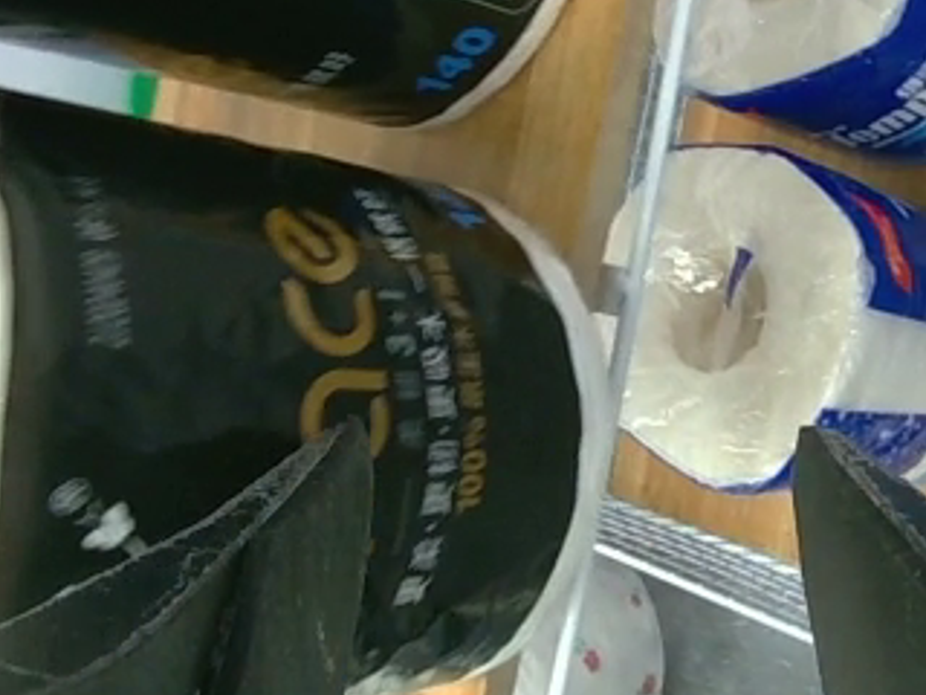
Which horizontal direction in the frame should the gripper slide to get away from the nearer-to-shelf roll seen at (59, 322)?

Right.

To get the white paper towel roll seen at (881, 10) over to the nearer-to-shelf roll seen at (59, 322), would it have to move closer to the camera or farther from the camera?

Closer.

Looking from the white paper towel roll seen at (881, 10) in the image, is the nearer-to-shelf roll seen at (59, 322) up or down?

Down.

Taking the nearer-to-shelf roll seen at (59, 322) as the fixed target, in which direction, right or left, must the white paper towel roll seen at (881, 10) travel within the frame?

Left.

